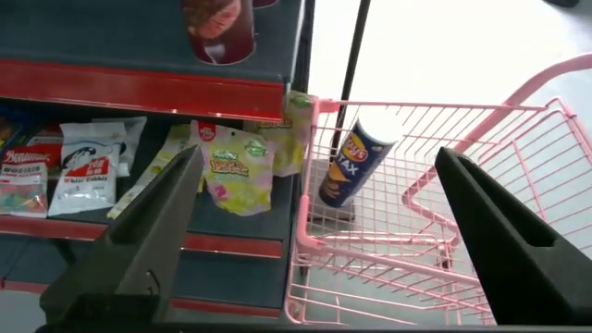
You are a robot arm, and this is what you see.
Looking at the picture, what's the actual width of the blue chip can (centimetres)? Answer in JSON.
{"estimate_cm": 6.3}
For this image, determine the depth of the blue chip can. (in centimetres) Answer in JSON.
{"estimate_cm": 41.9}
